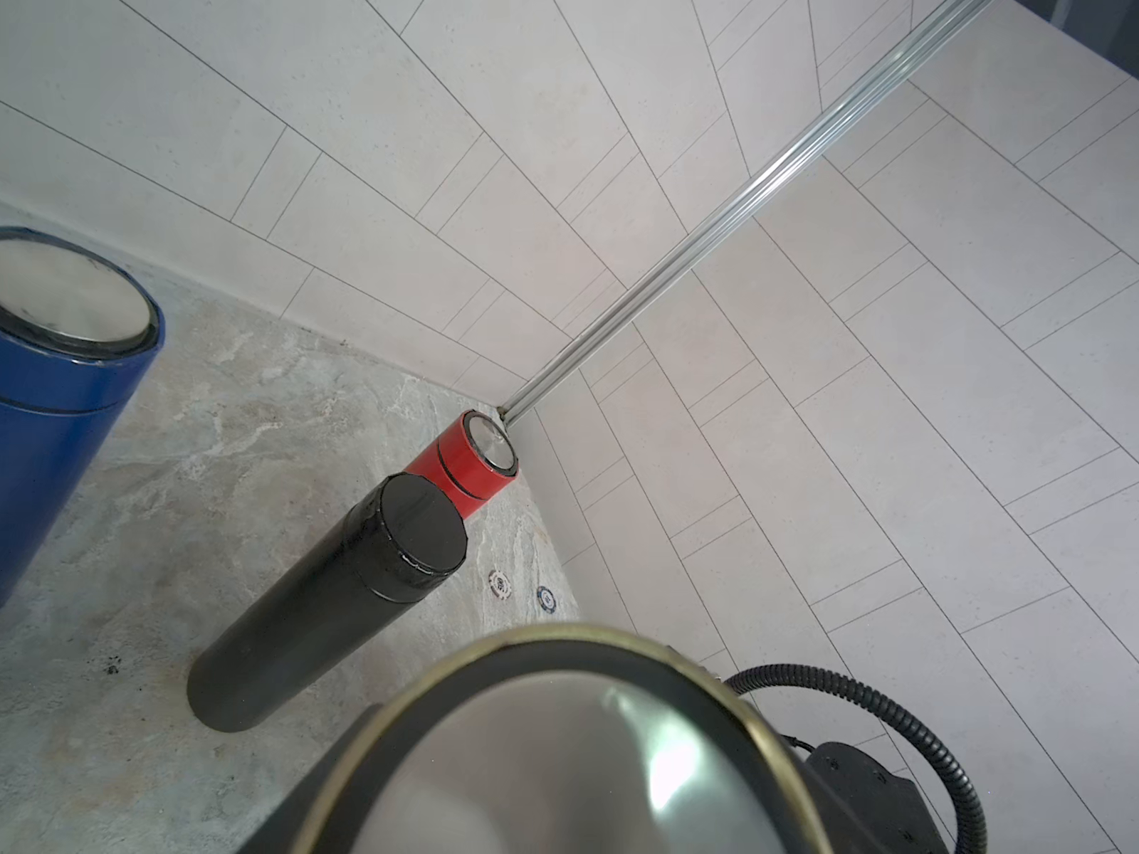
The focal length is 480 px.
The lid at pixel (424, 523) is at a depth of 26.5 centimetres.
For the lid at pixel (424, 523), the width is 5.9 centimetres.
